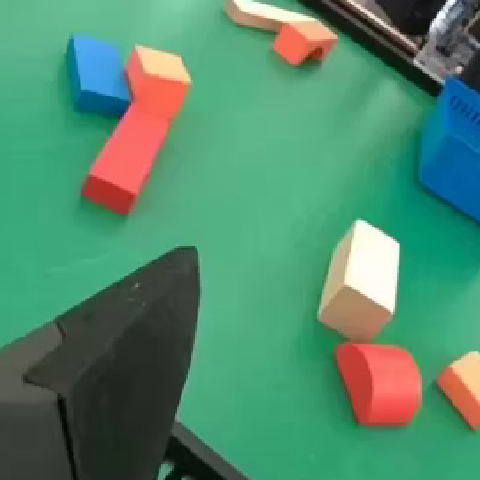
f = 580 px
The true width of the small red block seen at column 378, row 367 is 4 centimetres.
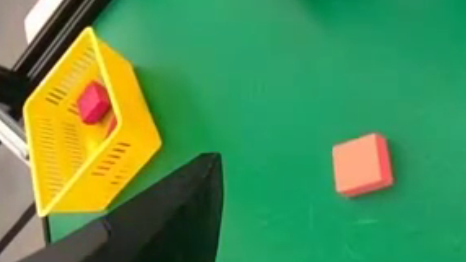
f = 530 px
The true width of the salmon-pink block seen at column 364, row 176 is 3 centimetres.
